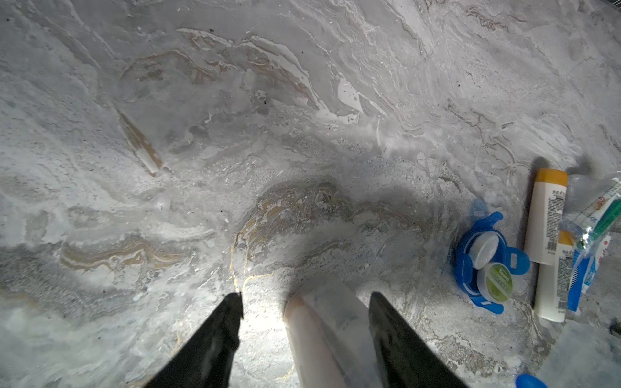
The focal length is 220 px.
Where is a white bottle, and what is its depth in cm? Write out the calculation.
Position in the image: (546, 202)
Endpoints: (538, 262), (552, 169)
Apparent size = √((552 − 538)² + (262 − 169)²) = 94 px
Real size ≈ 11.8 cm
Depth = focal length × real size / apparent size = 220 × 11.8 / 94 = 27.6 cm
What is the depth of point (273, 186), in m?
0.200
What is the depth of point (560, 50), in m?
0.320
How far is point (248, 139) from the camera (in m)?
0.192
